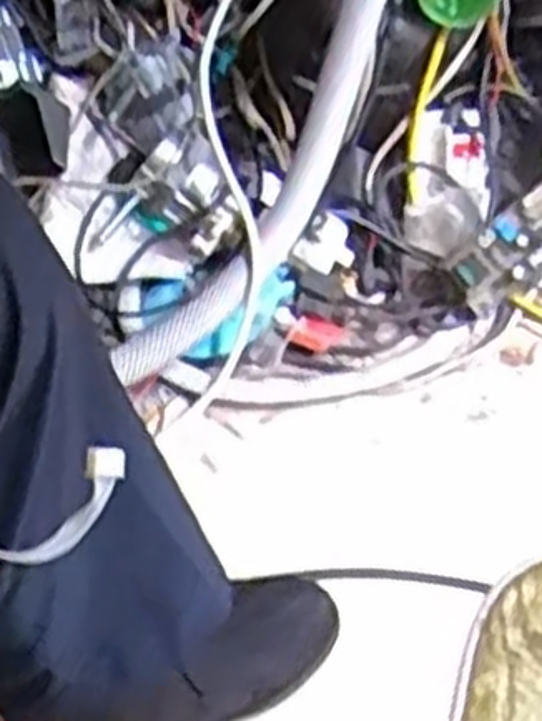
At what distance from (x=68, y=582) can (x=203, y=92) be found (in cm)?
58.9

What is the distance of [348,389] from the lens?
3.248 ft

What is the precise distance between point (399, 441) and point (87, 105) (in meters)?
0.41

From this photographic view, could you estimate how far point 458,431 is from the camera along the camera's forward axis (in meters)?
0.97

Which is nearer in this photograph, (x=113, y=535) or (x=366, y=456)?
(x=113, y=535)

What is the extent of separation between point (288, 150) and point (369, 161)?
0.08m

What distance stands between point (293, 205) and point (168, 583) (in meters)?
0.52

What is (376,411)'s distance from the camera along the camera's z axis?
0.98 metres

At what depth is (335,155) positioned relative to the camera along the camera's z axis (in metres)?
1.02

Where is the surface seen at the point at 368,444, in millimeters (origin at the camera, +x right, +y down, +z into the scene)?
(78, 69, 959)

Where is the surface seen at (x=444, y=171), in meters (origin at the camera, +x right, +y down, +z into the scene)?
(0.154, -0.169, 1.056)

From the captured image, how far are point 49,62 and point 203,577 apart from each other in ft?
1.92

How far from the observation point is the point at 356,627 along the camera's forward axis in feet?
2.92

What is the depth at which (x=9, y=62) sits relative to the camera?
982mm

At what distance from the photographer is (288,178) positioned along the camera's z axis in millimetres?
1077

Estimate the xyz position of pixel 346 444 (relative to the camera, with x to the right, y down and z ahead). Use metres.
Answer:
(0.061, 0.069, 0.961)

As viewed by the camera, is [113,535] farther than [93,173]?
No

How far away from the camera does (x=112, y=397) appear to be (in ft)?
1.72

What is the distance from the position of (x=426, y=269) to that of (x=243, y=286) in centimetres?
16.6

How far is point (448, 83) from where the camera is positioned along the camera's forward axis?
1052 millimetres
